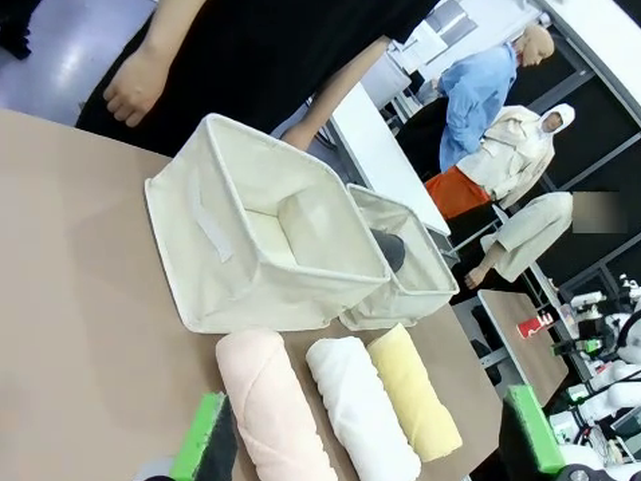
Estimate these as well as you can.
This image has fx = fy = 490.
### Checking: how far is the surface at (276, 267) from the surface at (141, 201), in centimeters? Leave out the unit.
21.7

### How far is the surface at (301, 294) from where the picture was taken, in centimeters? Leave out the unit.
56.0

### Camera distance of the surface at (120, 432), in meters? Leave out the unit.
0.375

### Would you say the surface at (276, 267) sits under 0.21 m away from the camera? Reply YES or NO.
NO

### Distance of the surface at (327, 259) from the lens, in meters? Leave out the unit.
0.737

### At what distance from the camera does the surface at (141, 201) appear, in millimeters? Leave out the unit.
574

